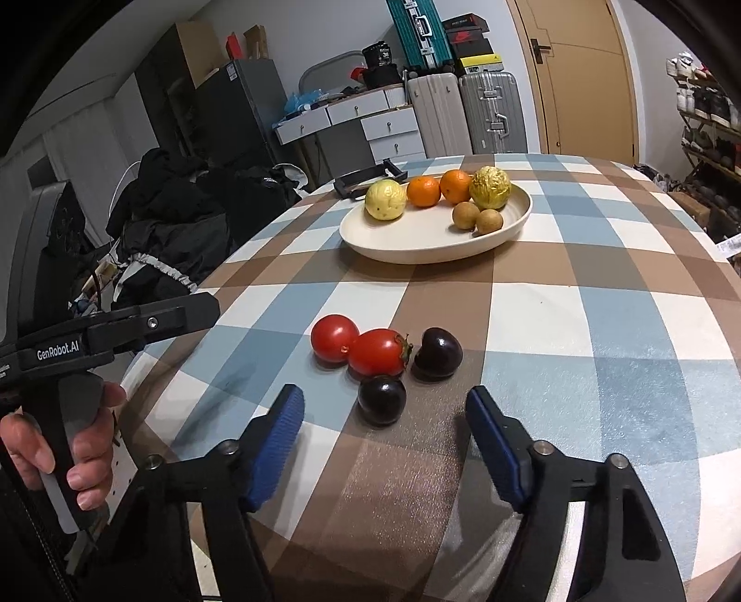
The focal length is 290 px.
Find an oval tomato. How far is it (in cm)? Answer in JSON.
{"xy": [382, 350], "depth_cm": 14.3}
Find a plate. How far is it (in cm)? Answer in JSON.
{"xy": [425, 235], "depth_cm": 26.7}
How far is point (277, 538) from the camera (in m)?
0.100
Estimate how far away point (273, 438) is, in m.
0.084
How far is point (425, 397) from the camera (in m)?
0.143
